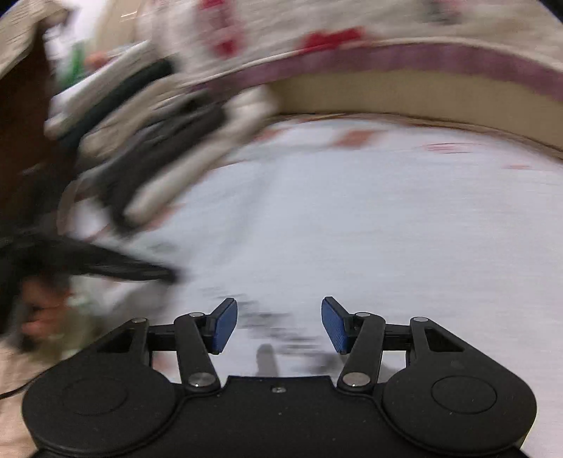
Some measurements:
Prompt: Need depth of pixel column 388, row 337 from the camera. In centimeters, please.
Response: Approximately 8.8 centimeters.

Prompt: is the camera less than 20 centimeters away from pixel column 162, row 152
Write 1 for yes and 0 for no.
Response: 0

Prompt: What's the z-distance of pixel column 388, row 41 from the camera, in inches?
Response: 12.0 inches or so.

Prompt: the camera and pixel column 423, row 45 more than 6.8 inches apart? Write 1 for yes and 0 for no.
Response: 1

